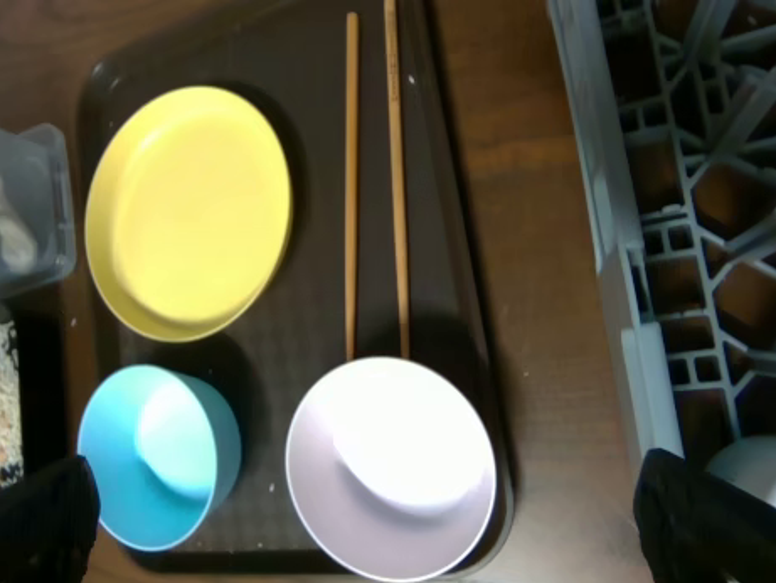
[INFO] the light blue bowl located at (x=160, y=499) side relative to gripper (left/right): Left
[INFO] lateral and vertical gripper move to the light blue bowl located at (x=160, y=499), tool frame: 14.3 centimetres left; 22.5 centimetres down
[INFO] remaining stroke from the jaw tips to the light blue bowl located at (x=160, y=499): 22.8 centimetres
